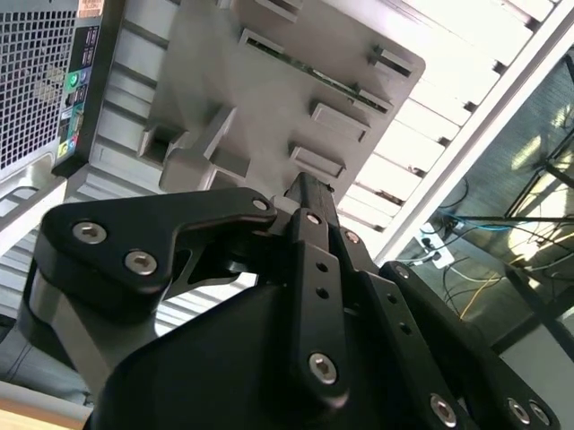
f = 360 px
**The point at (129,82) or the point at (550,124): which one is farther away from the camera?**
The point at (550,124) is more distant.

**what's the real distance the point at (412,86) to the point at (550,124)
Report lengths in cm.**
113.4 centimetres or so.

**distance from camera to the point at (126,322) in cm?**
Its depth is about 7.3 centimetres.

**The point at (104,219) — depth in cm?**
The point at (104,219) sits about 8.0 centimetres away.

